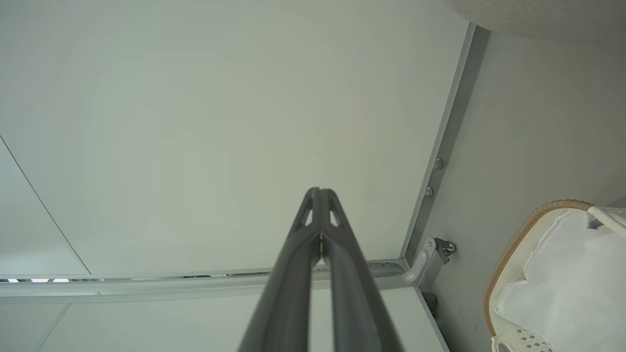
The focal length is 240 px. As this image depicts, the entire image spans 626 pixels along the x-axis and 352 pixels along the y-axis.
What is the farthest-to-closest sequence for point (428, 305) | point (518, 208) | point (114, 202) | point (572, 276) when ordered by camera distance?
1. point (428, 305)
2. point (114, 202)
3. point (518, 208)
4. point (572, 276)

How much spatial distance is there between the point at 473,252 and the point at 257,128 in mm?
679

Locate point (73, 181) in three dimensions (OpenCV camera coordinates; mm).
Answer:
(-659, 17, 631)

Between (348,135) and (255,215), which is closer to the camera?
(348,135)

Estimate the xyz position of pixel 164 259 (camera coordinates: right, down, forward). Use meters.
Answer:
(-0.517, 0.296, 0.825)

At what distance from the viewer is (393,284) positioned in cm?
80.3

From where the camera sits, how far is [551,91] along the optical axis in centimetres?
43.5

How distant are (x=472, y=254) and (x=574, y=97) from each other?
1.463ft

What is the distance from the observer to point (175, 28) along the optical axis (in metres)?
0.50

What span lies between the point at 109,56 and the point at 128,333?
2.343 ft

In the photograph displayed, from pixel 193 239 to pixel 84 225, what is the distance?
1.061 feet

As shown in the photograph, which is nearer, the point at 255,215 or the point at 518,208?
the point at 518,208

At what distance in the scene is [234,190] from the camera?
0.71 m

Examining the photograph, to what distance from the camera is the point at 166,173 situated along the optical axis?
65.8 centimetres

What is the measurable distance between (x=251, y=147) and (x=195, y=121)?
0.15 metres

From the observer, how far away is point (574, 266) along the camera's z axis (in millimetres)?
346

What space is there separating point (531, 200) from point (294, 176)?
0.56 metres

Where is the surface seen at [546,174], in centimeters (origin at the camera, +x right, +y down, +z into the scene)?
(45.7, 0.0, 45.1)

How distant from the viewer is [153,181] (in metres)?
0.66

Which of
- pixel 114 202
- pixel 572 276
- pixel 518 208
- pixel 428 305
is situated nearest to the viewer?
pixel 572 276

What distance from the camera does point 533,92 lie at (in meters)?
0.47

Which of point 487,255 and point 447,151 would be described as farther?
point 447,151

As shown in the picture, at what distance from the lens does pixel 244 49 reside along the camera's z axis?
538mm
